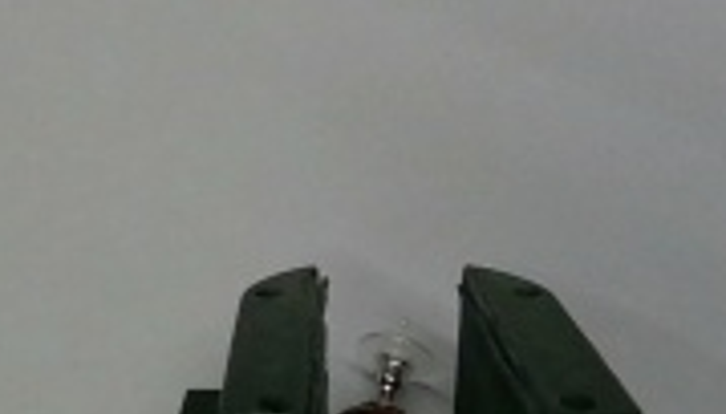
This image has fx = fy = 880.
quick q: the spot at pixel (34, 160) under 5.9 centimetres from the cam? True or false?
False.

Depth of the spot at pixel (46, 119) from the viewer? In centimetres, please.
14.0 centimetres.

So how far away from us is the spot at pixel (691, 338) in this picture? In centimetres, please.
11.6 centimetres.

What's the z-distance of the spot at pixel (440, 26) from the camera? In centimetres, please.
14.7 centimetres.

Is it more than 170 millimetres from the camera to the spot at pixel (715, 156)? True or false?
False.

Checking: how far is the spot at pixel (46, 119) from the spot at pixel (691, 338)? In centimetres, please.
10.1 centimetres.

